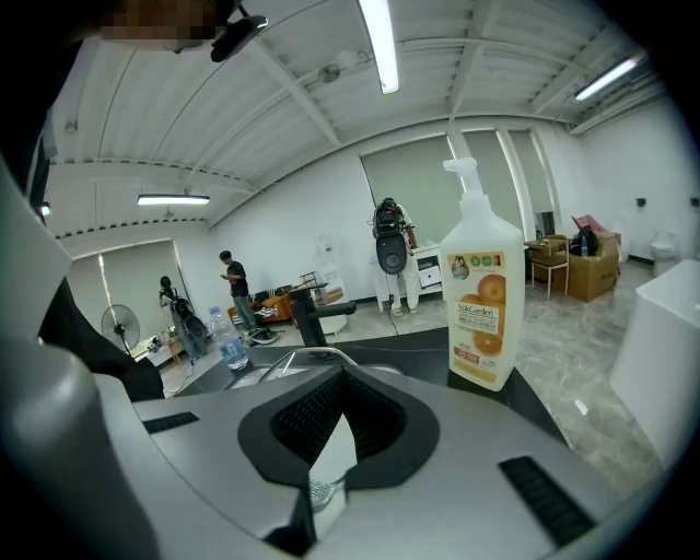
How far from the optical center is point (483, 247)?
14.4cm

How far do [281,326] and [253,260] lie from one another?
1.601 metres

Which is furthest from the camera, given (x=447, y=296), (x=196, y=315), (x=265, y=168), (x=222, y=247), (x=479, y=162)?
(x=222, y=247)

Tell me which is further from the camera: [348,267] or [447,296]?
[348,267]

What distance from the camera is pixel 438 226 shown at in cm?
234.6

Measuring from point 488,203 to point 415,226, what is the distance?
103.24 inches

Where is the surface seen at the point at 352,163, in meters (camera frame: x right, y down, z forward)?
(0.118, -2.015, 2.354)

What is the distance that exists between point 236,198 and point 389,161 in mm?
3096

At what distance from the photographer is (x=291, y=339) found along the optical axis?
2.226 meters

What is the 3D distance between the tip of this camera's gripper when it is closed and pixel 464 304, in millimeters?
178

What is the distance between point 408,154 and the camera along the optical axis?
7.076 ft

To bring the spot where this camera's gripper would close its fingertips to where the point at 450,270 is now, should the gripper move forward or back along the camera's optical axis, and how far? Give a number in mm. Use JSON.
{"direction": "forward", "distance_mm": 83}

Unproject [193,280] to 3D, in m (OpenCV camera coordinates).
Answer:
(-3.474, -0.117, 2.965)

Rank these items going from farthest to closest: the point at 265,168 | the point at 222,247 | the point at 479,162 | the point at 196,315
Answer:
the point at 222,247
the point at 196,315
the point at 265,168
the point at 479,162

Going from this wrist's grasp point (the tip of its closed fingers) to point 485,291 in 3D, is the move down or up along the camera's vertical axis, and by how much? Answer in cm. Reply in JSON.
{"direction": "up", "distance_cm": 4.6}

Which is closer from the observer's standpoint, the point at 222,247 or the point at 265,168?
the point at 265,168

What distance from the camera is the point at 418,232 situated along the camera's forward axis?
8.035 ft

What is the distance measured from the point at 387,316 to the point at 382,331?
36.4 centimetres

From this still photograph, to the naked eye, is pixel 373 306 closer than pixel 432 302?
No

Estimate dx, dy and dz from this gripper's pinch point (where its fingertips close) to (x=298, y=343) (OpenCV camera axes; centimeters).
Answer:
(-62.1, 72.0, 196.4)

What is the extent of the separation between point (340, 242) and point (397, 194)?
122.6 centimetres

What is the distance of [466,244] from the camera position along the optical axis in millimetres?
161

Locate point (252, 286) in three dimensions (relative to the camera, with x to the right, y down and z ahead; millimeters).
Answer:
(-2119, 9, 3452)

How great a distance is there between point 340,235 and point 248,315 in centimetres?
214.2

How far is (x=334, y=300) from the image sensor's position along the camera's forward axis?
2148 millimetres

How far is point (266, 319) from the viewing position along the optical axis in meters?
2.811

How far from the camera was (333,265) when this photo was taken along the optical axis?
2.545 m
